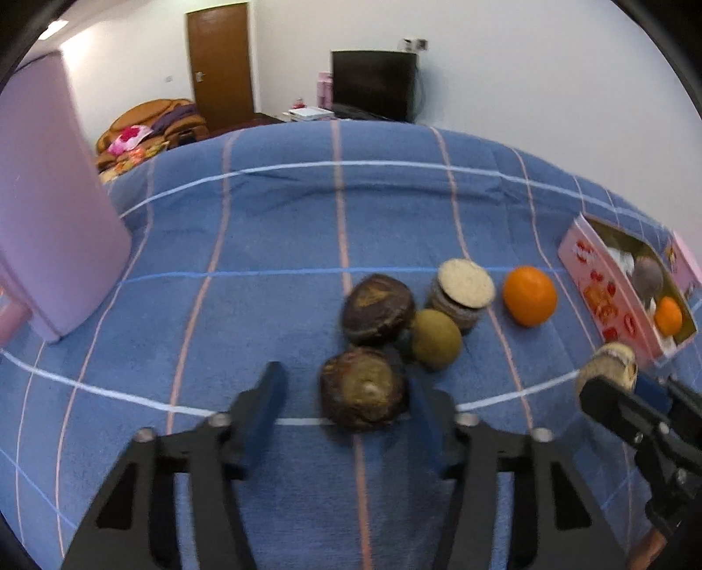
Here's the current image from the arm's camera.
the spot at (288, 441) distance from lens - 4.1 inches
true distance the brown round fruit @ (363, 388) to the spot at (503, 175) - 8.6 inches
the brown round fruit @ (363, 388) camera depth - 4.0 inches
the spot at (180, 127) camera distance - 79.0 inches
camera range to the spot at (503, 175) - 7.5 inches
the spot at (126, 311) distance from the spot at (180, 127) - 120.0 inches
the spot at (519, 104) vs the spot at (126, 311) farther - the spot at (519, 104)
